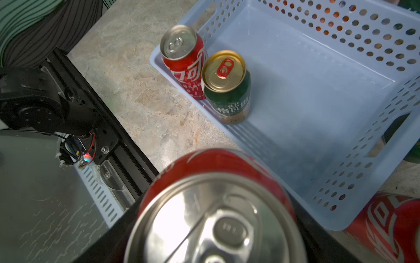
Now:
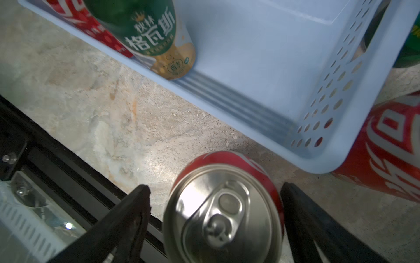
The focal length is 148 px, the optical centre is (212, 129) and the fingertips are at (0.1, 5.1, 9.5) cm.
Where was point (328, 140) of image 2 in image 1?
[339, 209]
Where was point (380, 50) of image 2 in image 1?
[387, 158]
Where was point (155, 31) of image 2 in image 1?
[237, 107]
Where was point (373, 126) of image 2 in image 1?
[372, 209]
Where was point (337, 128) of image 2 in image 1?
[347, 203]
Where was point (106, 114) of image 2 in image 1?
[175, 135]
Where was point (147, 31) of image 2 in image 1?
[232, 107]
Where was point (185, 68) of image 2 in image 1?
[241, 120]
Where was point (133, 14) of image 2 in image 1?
[230, 102]
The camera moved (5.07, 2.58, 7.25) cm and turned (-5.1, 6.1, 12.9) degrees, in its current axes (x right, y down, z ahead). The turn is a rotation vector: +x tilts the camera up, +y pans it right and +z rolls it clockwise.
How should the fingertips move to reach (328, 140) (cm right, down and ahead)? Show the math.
Same point in image 1: (339, 209)
Lens distortion: small, but non-square pixels can throw off triangulation
Estimated depth ≈ 9.7 cm
Right of the camera = (x − centre x) × depth / focal length = (328 − 212) × 9.7 / 148 = 7.6 cm
Down from the camera = (y − centre y) × depth / focal length = (140 − 129) × 9.7 / 148 = 0.7 cm
From the fingertips = (right, down, depth) − fingertips = (7.6, 0.7, 9.7) − (0.1, 5.1, 9.5) = (7.5, -4.4, 0.2) cm
Between the fingers? no
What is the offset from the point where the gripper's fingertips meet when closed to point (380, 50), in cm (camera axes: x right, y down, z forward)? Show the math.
Same point in image 1: (387, 158)
Lens distortion: small, but non-square pixels can throw off triangulation
Estimated depth ≈ 9.4 cm
Right of the camera ≈ 10.7 cm
Down from the camera ≈ -4.7 cm
From the fingertips = (right, down, depth) − fingertips = (10.7, -4.7, 9.4) − (0.1, 5.1, 9.5) = (10.6, -9.8, -0.1) cm
Between the fingers? no
